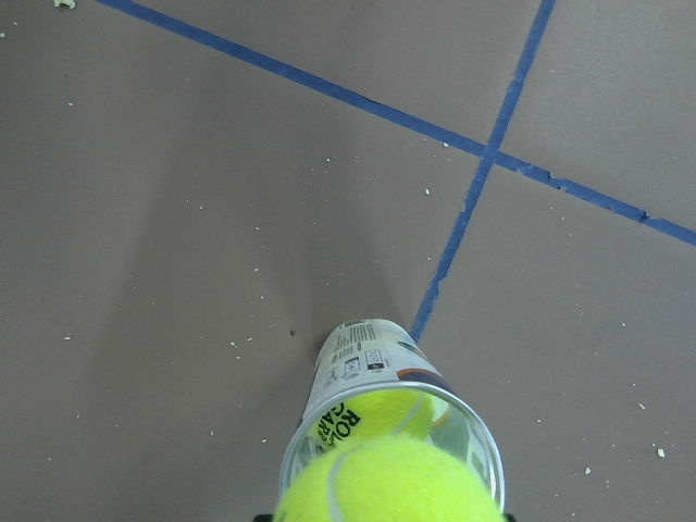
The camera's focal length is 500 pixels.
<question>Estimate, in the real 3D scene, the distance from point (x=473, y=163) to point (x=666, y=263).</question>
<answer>about 16.3 centimetres</answer>
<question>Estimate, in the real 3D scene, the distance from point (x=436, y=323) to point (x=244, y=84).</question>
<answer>about 23.0 centimetres</answer>
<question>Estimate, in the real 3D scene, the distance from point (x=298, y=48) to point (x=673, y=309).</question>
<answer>about 34.3 centimetres</answer>
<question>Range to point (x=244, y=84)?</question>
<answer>about 37.7 centimetres</answer>
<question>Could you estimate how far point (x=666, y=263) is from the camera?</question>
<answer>about 37.9 centimetres</answer>
